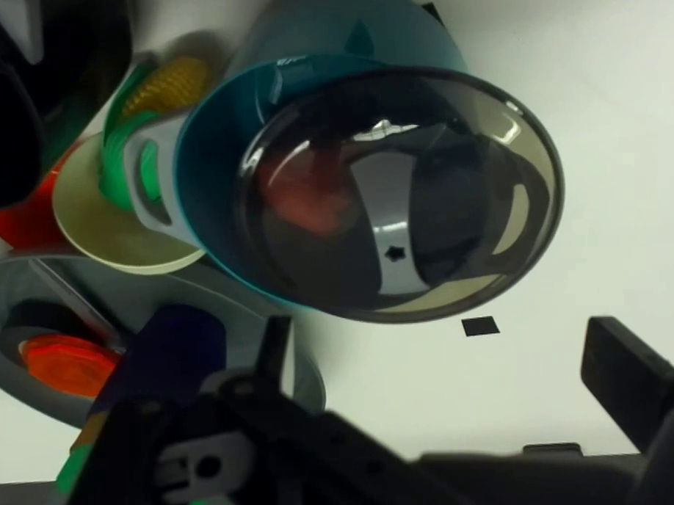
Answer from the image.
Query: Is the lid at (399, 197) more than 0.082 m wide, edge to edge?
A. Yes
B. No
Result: A
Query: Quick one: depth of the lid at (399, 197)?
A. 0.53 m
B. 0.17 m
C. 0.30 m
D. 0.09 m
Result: B
